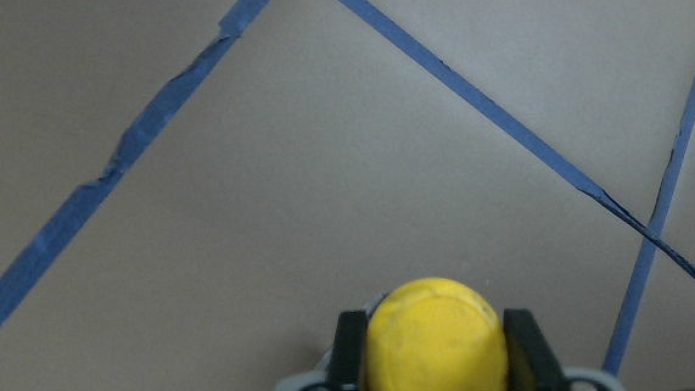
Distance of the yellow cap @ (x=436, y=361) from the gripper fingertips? Estimated at 18 mm.
